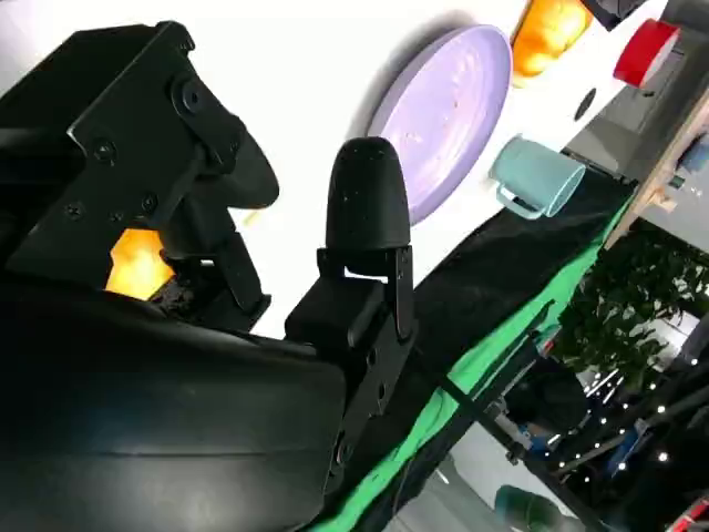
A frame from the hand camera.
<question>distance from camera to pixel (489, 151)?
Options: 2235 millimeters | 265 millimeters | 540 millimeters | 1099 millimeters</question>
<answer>540 millimeters</answer>
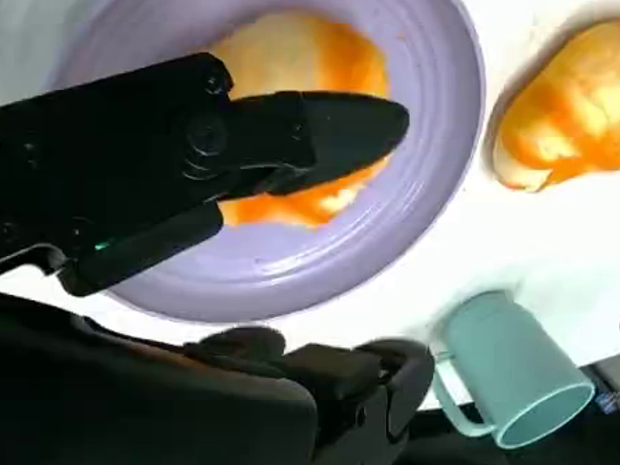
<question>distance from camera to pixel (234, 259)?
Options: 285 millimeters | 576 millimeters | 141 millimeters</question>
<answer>285 millimeters</answer>
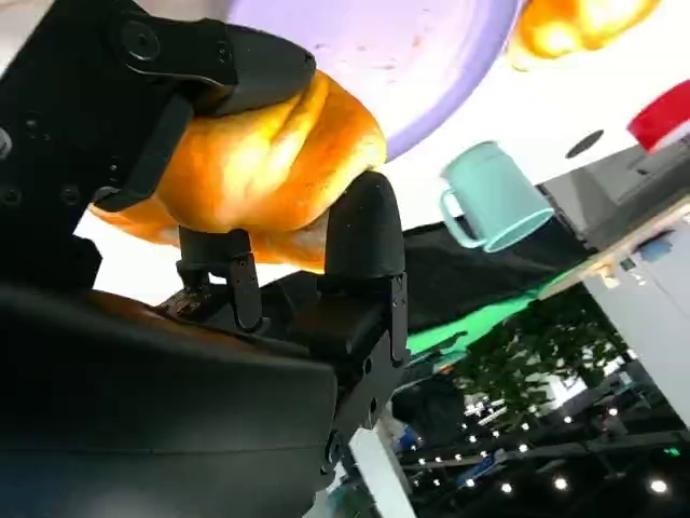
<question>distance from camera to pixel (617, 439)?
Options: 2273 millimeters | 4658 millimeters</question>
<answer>4658 millimeters</answer>
